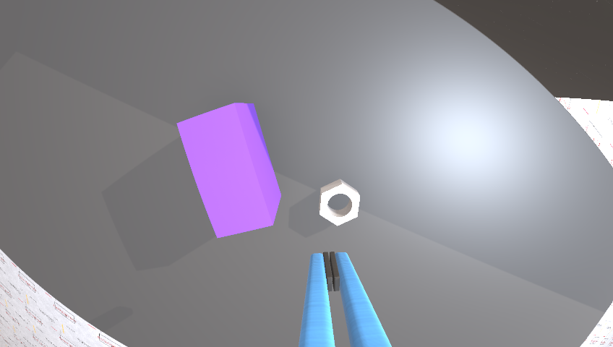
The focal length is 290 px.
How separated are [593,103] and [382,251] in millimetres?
1498

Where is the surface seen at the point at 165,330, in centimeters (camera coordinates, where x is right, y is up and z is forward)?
(-17.8, -19.8, 29.5)

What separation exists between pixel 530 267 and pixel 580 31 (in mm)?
540

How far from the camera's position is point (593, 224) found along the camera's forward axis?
0.866 feet

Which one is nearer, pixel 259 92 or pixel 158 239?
pixel 259 92

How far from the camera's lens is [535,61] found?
0.617 meters

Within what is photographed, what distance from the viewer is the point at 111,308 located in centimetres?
29.0

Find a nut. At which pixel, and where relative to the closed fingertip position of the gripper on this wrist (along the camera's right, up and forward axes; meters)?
(344, 212), offset (0.022, 0.008, 0.108)

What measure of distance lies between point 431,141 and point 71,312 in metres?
1.935

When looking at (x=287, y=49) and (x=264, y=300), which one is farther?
(x=264, y=300)

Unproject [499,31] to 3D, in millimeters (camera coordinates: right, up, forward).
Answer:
(541, 398, 605)

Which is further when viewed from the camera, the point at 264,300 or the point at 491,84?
the point at 264,300

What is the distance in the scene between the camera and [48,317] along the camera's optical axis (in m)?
1.171

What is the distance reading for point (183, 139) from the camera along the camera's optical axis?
0.572 feet

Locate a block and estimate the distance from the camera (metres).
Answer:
(232, 168), 0.179 metres

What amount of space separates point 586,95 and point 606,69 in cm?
20.1

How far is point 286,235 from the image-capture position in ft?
0.854

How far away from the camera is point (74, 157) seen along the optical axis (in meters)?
0.243

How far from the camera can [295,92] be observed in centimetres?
23.0
